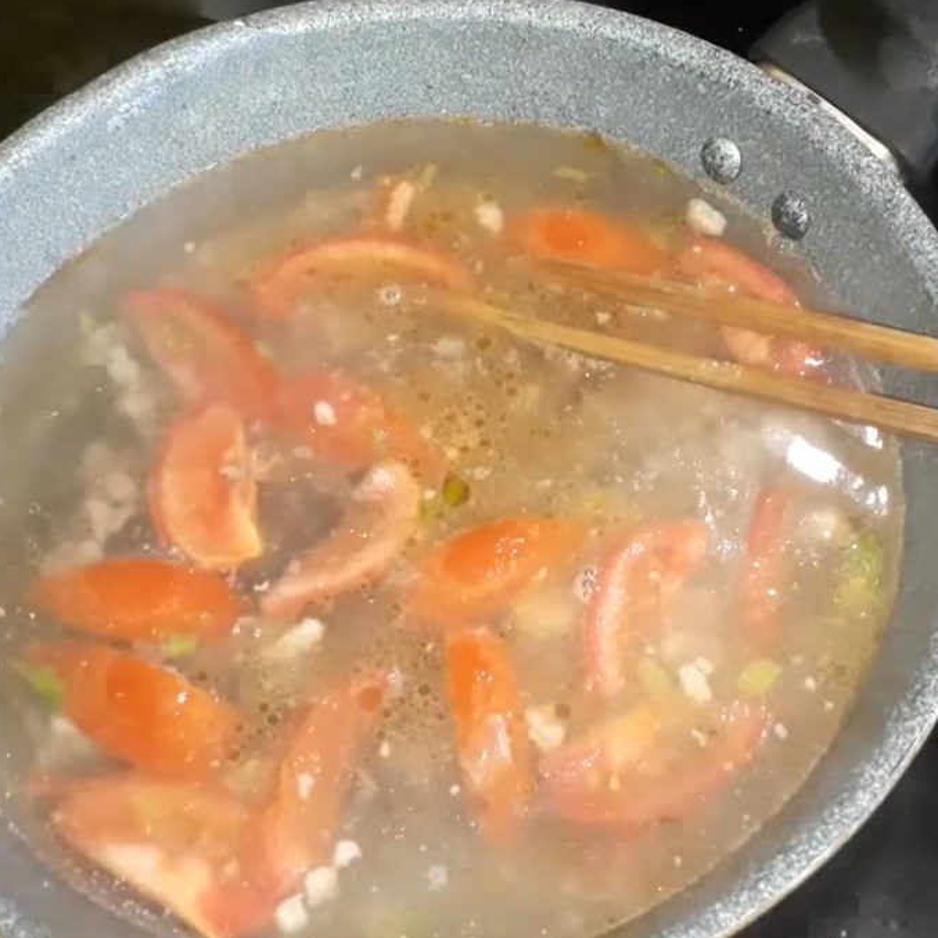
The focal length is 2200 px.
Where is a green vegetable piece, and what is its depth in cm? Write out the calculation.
Location: (861, 572)
Edge pixels: (854, 608), (869, 532)
Apparent size = √((869 - 854)² + (608 - 532)²) = 77 px
Real size ≈ 2.0 cm
Distance = focal length · real size / apparent size = 2200 · 2.0 / 77 = 57.1 cm
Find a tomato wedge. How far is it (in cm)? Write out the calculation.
Location: (646, 775)
Edge pixels: (546, 791), (762, 736)
Apparent size = √((762 - 546)² + (791 - 736)²) = 223 px
Real size ≈ 5.4 cm
Distance = focal length · real size / apparent size = 2200 · 5.4 / 223 = 53.3 cm
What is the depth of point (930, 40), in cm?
59.1
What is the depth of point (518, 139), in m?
0.61
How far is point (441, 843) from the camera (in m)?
0.53
